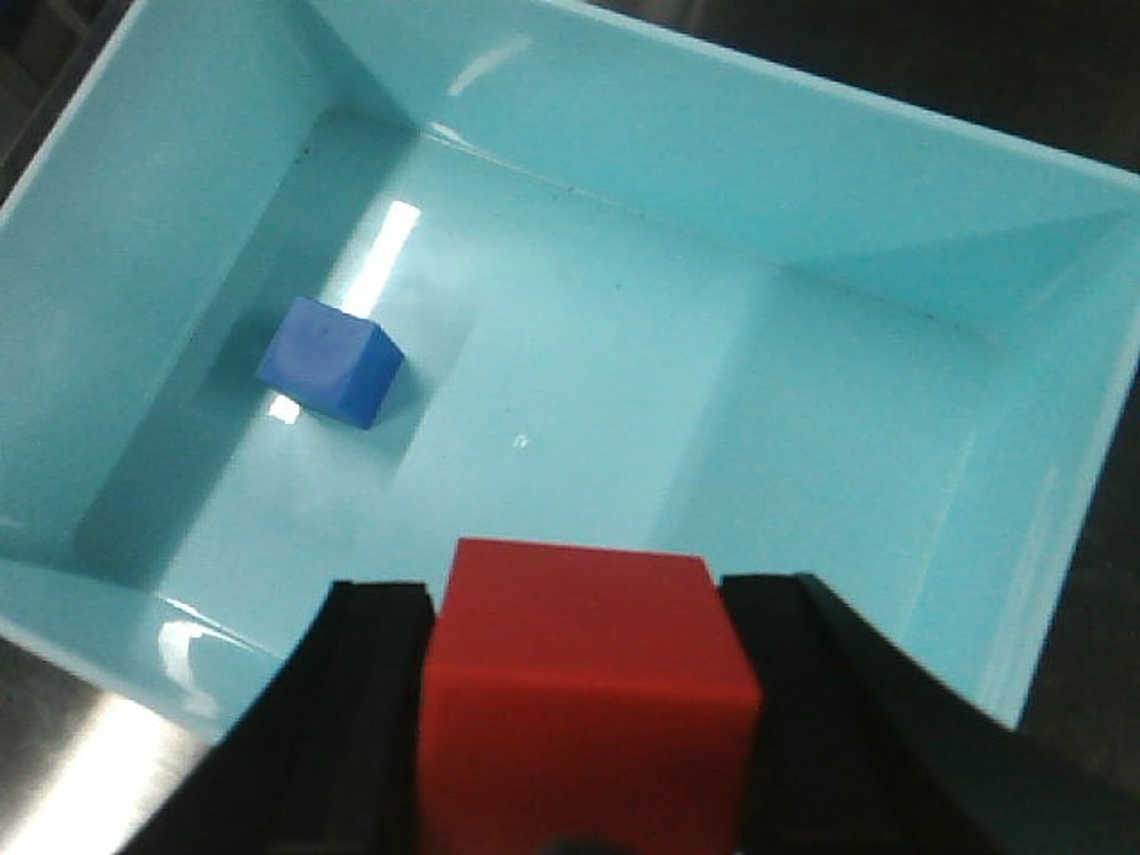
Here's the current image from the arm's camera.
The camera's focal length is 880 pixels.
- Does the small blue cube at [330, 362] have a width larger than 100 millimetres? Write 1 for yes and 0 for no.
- 0
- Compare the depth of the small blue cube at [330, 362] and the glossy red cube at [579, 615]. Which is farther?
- The small blue cube.
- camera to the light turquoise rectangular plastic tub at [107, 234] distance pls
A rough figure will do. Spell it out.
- Three hundred eleven millimetres.
